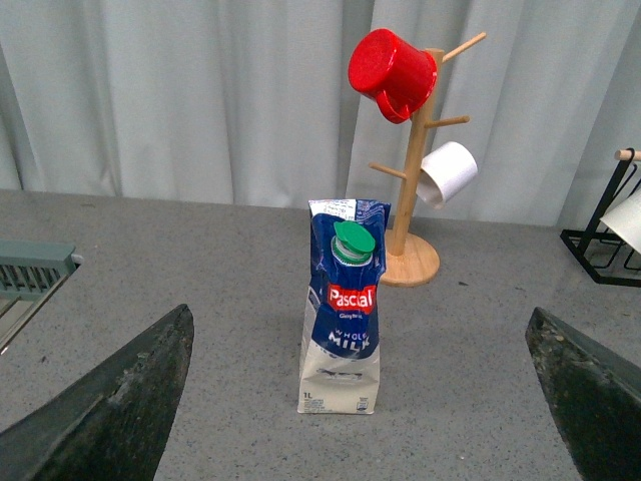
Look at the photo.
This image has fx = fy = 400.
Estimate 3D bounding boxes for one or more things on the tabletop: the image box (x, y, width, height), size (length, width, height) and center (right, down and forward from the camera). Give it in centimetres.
- blue and white carton: [297, 199, 93, 215], [7.6, 6.9, 20.0], [1.8, 7.6, 34.3] cm

